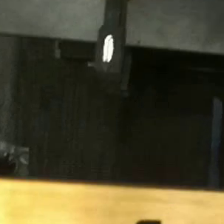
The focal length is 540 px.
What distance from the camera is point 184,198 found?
1.423 feet

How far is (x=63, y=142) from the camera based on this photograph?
1.305m

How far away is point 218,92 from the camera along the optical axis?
1261mm

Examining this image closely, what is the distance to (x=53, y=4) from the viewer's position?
46.2 centimetres

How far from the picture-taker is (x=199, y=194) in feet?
1.417

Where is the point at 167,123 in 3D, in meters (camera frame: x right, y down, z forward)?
(0.131, 0.026, 1.276)

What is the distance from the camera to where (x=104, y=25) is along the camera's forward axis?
42.3 cm

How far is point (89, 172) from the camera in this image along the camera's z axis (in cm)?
129.8

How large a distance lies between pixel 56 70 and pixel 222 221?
3.028 ft

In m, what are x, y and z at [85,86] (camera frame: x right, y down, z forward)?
(-0.058, -0.057, 1.300)

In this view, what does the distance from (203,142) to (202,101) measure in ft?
0.320

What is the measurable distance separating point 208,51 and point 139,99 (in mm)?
838

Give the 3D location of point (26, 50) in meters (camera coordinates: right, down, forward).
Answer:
(-0.190, -0.138, 1.320)

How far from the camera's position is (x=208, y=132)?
1264 mm

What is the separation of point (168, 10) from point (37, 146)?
2.973ft

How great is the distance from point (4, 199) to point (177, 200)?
13.8cm

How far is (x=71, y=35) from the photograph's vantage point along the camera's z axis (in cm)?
46.2
